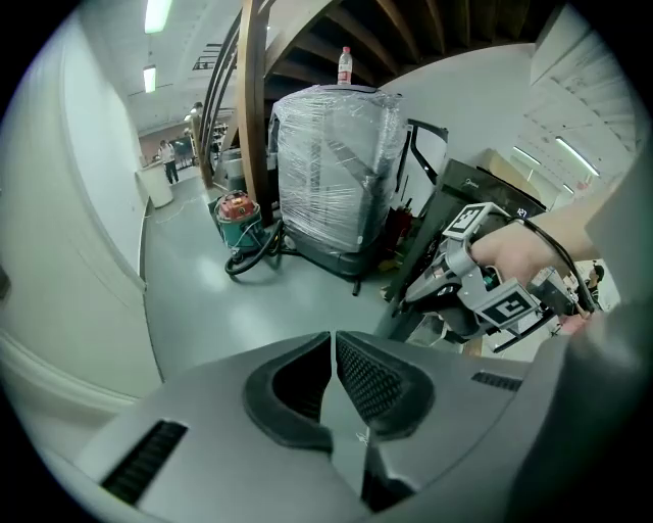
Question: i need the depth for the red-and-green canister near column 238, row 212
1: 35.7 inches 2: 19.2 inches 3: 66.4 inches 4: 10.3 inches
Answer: 1

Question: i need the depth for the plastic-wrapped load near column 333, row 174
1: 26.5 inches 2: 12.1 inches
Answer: 1

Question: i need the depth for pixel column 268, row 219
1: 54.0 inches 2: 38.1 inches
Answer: 1

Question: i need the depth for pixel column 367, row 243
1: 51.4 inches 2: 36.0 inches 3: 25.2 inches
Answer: 2

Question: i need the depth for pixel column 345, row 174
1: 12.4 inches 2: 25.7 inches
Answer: 2

